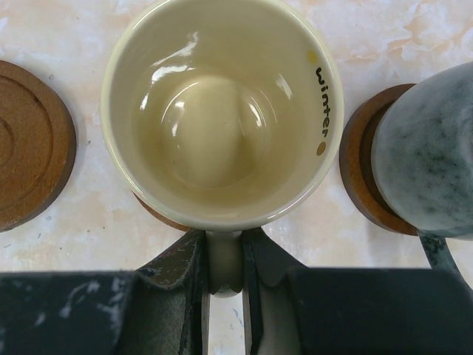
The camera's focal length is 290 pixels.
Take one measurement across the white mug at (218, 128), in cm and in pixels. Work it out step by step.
True size ≈ 8.4 cm
Edges: (137, 194), (324, 45)
Size in the image = √((324 − 137)² + (194 − 45)²) = 239 px
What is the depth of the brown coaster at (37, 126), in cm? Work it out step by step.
True size ≈ 8.5 cm
Edges: (38, 78), (38, 214)
Size in the image = 214 − 78 = 136 px
Depth = focal length × true size ÷ size in the image = 290 × 8.5 ÷ 136 = 18.1 cm
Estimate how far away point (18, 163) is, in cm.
17.7
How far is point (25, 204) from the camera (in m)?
0.174
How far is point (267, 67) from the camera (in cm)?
12.9
